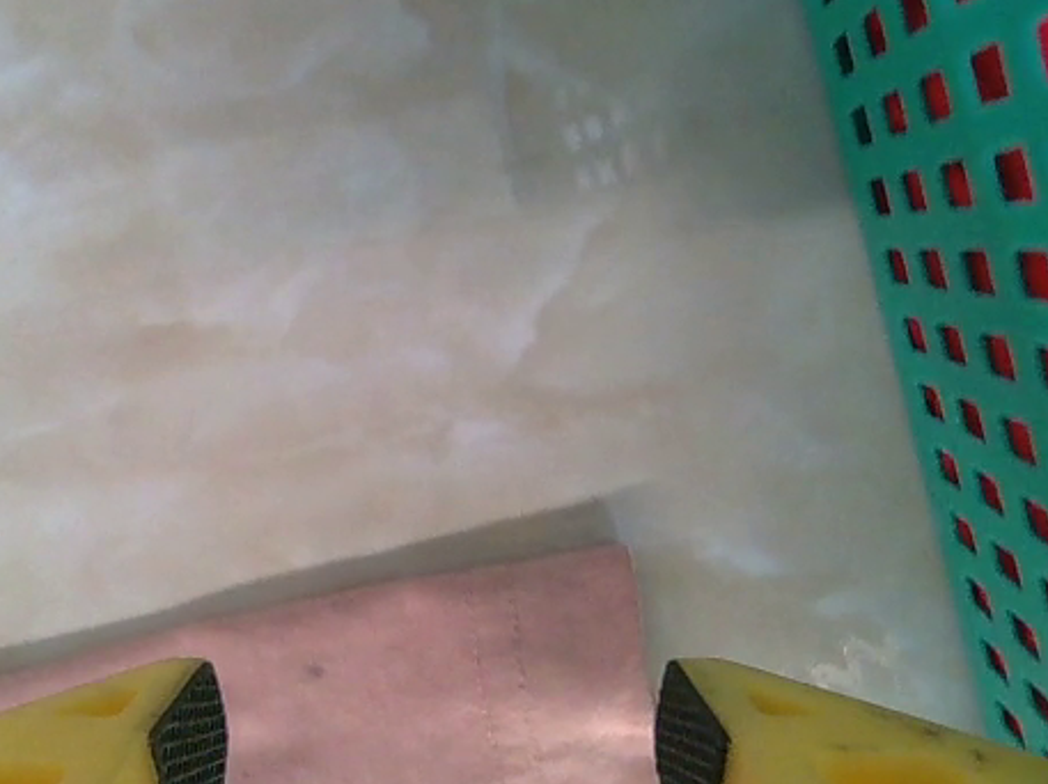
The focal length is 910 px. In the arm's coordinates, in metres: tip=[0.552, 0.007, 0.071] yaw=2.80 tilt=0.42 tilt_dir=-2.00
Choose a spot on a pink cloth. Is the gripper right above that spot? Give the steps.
Pink cloth: pixel (443, 732)
Where the gripper would land: (425, 561)
Error right in the image ≈ 0.003 m
Error up in the image ≈ -0.030 m
Image right, in the arm's axes = (cos(yaw), sin(yaw)) = (cos(2.80), sin(2.80)) = (-0.942, 0.335)
Image up, in the arm's axes = (-sin(yaw), cos(yaw)) = (-0.335, -0.942)
Move = error right · image right + error up · image up = 0.003 · (-0.942, 0.335) + (-0.030) · (-0.335, -0.942) = (0.007, 0.029) m
New position = tip + move = (0.552, 0.007) + (0.007, 0.029) = (0.559, 0.036) m
Distance to move = √(0.007² + 0.029²) = 0.030 m
Lined up (within 0.02 m)? 0.030 ≥ 0.02, so no
